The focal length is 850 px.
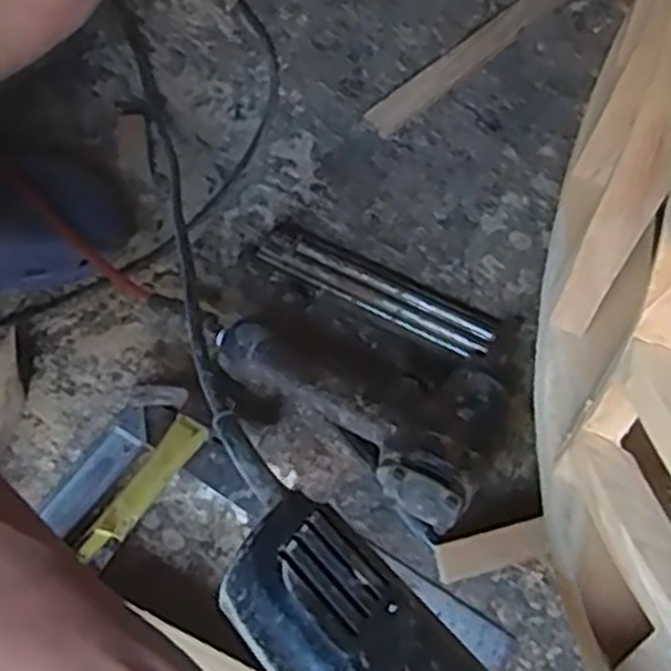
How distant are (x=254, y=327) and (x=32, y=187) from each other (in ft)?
0.66

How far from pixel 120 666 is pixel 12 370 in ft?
1.08

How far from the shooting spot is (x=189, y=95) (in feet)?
2.42

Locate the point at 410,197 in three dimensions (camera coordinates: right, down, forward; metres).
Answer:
(0.062, -0.114, 0.690)

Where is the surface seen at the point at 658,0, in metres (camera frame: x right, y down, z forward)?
(0.147, -0.153, 0.371)

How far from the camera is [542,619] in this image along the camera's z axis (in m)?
0.53

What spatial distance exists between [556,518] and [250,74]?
19.73 inches

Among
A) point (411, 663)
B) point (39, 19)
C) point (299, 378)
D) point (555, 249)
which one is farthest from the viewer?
point (299, 378)

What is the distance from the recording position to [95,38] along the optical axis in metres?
0.76

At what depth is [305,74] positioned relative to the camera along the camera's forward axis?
74.7cm

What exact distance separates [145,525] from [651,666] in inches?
12.82

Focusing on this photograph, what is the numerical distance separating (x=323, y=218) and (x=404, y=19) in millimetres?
249

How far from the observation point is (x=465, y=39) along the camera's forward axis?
0.76 meters

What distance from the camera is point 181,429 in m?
0.57

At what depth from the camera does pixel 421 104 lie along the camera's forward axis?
731 mm

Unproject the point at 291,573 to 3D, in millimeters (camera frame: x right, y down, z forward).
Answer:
(-16, 89, 326)

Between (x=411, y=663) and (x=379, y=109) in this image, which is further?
(x=379, y=109)

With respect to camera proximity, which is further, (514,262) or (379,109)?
(379,109)

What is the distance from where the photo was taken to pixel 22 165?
0.65 metres

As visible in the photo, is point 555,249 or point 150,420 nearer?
point 555,249

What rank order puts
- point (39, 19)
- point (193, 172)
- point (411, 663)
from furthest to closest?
point (193, 172) > point (39, 19) > point (411, 663)

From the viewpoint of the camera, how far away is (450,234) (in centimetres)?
67.1

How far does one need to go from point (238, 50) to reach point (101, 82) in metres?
0.12
